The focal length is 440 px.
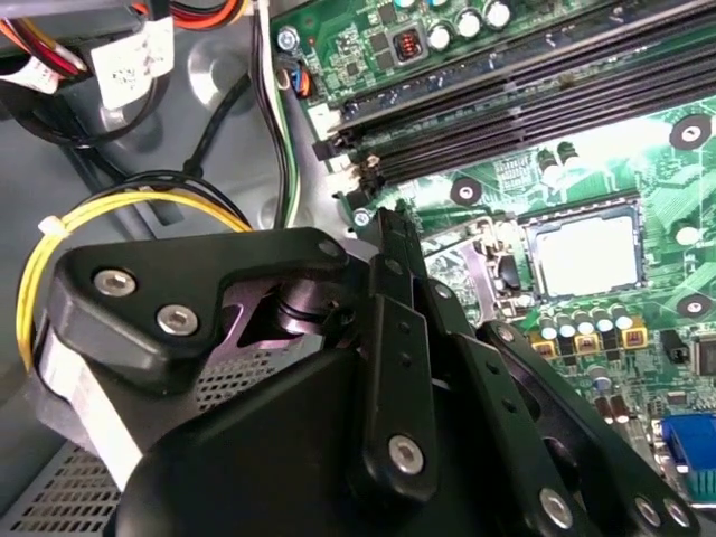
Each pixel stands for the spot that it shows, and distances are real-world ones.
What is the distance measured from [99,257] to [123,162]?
15.6cm

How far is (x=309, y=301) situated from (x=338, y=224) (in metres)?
0.095

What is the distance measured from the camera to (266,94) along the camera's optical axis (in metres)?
0.161

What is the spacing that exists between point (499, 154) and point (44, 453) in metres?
0.189

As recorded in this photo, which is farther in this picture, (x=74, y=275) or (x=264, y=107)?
(x=264, y=107)

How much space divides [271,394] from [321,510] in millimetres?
20

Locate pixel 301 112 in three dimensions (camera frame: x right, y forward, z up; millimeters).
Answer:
(-22, 174, 60)

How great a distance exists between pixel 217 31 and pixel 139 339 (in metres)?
0.143

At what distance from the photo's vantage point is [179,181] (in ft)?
0.475

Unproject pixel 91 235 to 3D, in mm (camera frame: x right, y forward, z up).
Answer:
(-120, 197, 14)

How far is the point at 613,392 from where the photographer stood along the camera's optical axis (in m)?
0.212

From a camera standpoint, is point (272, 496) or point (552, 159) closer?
point (272, 496)

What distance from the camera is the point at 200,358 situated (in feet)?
0.232

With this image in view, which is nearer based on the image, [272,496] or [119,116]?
[272,496]

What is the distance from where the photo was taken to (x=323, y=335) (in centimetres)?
11.0

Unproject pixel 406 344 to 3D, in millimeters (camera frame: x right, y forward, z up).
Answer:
(10, 88, -15)

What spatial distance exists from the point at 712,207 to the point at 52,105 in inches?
10.40

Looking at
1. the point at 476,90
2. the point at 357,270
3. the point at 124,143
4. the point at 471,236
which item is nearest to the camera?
the point at 357,270

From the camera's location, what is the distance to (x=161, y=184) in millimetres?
139

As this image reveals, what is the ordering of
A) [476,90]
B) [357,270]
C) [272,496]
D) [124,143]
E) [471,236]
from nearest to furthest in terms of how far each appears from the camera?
[272,496], [357,270], [476,90], [471,236], [124,143]

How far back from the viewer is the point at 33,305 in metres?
0.139

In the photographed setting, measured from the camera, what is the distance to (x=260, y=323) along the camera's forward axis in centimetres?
10.9

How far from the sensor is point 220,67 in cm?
17.4
